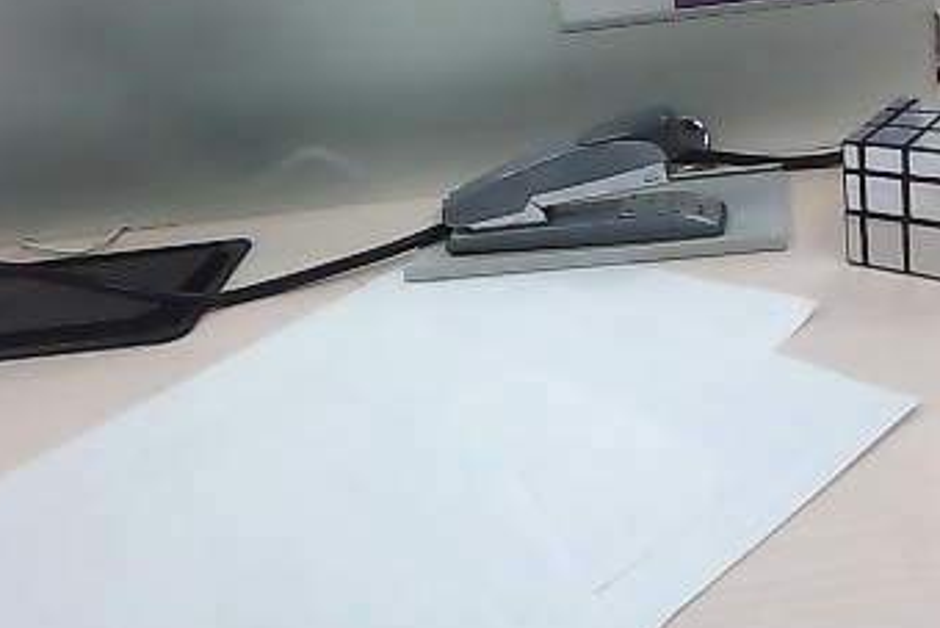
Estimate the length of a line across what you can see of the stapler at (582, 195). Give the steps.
True size ≈ 5.1 cm
Edge pixels: (578, 137), (587, 245)
Size in pixels = √((587 − 578)² + (245 − 137)²) = 108 px
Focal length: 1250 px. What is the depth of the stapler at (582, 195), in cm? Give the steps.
Distance = focal length × true size ÷ size in pixels = 1250 × 5.1 ÷ 108 = 59.0 cm
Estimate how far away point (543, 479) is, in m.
0.431
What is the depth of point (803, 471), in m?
0.413
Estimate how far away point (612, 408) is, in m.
0.469
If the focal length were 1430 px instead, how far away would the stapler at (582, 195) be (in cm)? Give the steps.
Distance = focal length × true size ÷ size in pixels = 1430 × 5.1 ÷ 108 = 67.5 cm
